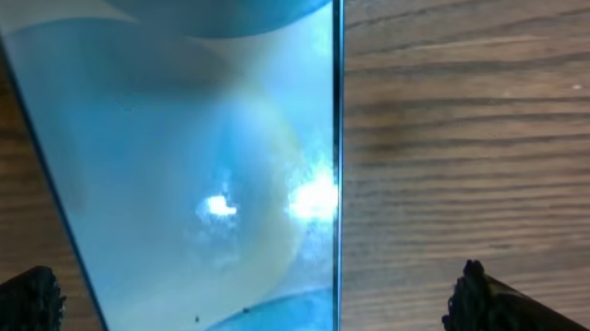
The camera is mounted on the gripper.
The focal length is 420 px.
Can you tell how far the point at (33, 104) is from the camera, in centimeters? 9.2 cm
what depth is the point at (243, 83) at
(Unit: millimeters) 93 mm
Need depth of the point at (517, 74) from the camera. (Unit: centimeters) 11.0 cm
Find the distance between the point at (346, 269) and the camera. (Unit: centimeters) 13.9 cm
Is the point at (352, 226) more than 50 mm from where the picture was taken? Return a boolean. true
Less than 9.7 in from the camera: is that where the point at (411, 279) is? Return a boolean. true
